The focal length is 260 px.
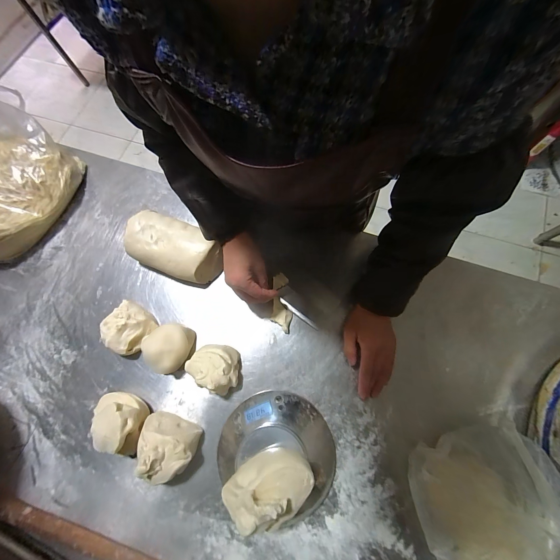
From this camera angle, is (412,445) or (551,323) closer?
(412,445)

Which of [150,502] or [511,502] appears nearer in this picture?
[511,502]

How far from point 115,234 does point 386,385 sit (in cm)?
65.2

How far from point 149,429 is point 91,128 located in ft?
6.930

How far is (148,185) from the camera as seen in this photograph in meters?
0.622

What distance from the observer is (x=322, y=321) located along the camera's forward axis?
50.1 cm

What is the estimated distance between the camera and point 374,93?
176 millimetres

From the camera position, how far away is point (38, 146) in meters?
0.570

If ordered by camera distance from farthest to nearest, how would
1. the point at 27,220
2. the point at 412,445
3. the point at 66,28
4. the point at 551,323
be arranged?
the point at 66,28 > the point at 27,220 > the point at 551,323 > the point at 412,445

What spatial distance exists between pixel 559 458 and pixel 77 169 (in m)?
1.057

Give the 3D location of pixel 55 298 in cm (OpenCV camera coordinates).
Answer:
(-48.4, 3.9, 55.0)

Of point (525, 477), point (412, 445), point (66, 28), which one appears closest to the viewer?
point (525, 477)

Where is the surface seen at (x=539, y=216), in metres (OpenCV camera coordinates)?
(1.349, -0.329, 1.326)

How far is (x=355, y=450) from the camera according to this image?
1.420 feet

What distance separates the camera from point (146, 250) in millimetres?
503

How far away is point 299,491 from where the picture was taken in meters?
0.341

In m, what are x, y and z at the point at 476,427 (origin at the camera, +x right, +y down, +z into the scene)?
(0.311, 0.235, 0.405)

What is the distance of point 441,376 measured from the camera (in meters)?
0.451

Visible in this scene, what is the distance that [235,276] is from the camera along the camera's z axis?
40.9cm

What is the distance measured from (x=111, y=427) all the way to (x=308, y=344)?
352 millimetres

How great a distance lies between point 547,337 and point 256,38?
0.637 meters

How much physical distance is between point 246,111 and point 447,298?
1.531ft

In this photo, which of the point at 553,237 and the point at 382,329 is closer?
the point at 382,329
